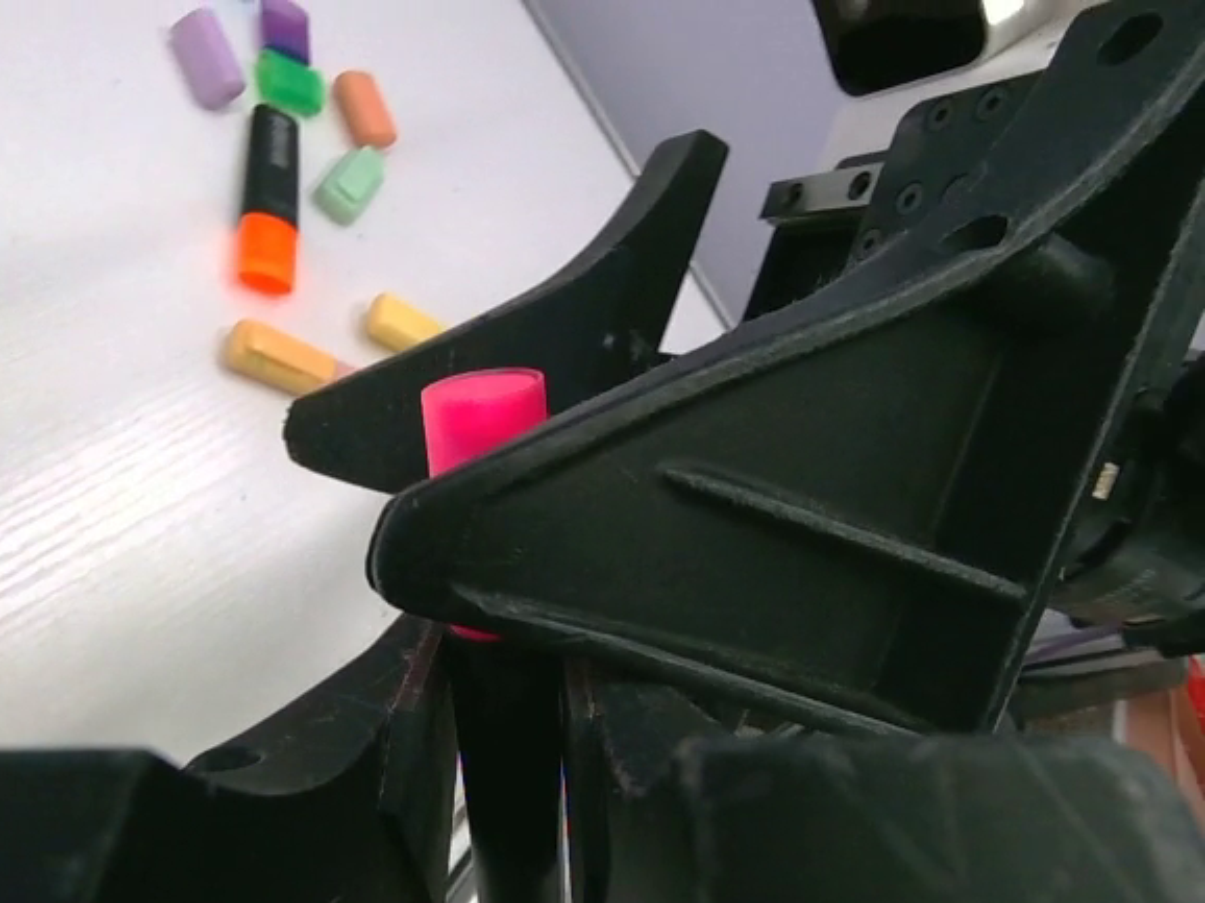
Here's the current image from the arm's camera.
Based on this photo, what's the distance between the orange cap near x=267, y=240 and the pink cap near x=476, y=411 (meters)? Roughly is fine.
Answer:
About 0.31 m
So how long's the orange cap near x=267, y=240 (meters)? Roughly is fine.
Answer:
About 0.04 m
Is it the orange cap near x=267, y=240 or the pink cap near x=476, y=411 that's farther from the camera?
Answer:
The orange cap
